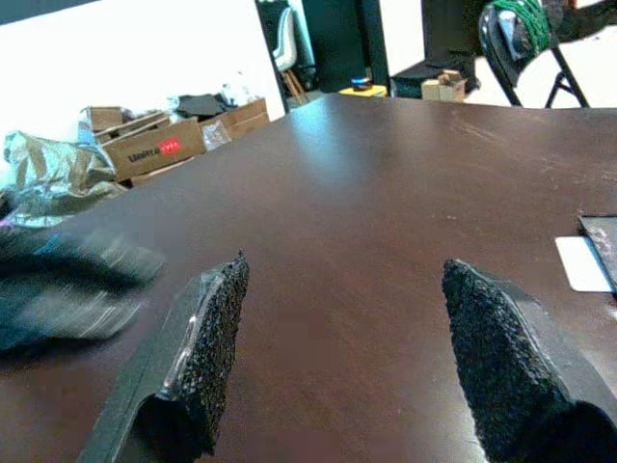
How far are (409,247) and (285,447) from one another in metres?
0.168

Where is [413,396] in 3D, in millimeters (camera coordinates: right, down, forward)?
(53, 86, 199)

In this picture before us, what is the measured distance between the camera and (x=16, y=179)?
1330mm

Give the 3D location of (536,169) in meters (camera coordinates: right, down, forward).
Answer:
(0.203, -0.053, 0.347)

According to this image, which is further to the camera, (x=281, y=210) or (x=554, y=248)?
(x=281, y=210)

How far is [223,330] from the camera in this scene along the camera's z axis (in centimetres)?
9.0

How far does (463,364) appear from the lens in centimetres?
9.7

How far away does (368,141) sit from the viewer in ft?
1.634

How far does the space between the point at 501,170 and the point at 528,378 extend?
0.332m

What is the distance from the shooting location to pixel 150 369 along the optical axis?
0.232ft

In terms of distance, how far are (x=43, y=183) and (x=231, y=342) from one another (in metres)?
1.517

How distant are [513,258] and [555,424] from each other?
0.219 metres

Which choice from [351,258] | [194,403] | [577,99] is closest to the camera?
[194,403]

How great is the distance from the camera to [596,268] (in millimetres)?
238

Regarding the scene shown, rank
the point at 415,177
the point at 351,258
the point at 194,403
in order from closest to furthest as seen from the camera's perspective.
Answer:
the point at 194,403 → the point at 351,258 → the point at 415,177

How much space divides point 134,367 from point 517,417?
7.2cm

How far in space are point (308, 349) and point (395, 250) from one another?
10.8 centimetres

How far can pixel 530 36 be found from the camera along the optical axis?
2.787 feet

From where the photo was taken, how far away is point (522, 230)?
0.935ft

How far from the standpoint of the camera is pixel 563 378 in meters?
0.066

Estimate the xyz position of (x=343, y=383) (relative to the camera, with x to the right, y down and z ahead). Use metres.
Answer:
(0.019, 0.086, 0.216)

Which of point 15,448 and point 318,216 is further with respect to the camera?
point 318,216

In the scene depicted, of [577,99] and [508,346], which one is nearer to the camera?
[508,346]
